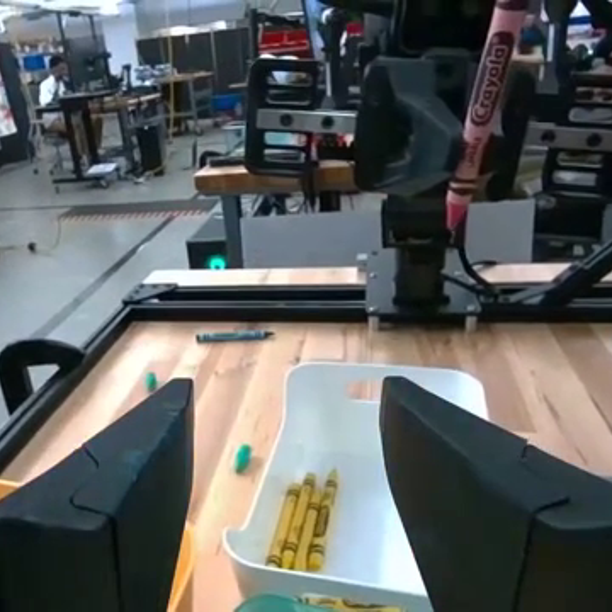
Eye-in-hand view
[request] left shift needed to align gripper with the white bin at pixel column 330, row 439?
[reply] no
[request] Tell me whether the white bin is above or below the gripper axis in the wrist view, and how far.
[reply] down by 7.5 in
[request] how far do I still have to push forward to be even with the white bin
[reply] 11.0 in
